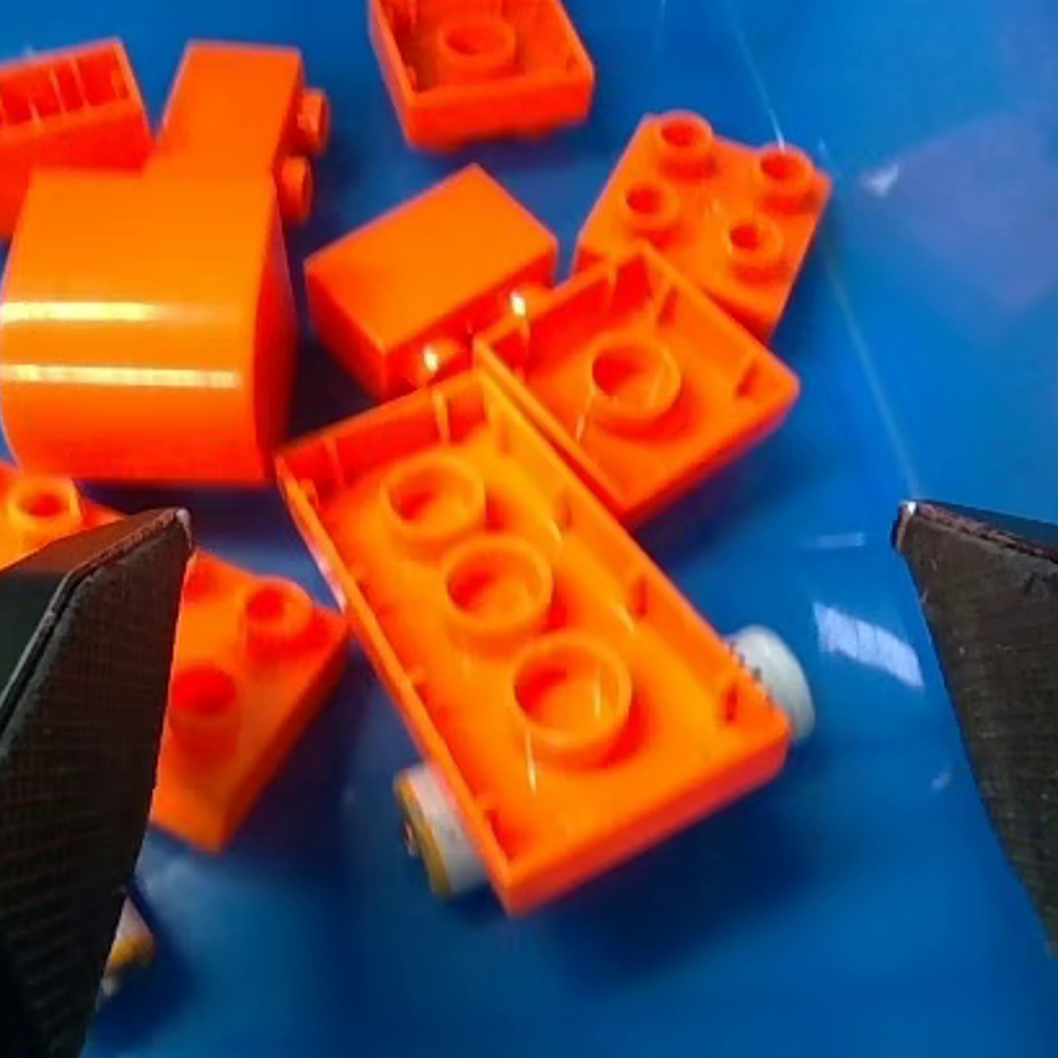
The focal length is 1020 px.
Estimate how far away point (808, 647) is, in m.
0.130
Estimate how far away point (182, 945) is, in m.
0.110
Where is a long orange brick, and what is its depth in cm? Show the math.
Pixel: (531, 632)
Edge pixels: (420, 395), (659, 837)
Size in pixels = √((659 - 420)² + (837 - 395)²) = 502 px
True size ≈ 5.9 cm
Distance = focal length × true size / size in pixels = 1020 × 5.9 / 502 = 12.0 cm
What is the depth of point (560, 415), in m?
0.134
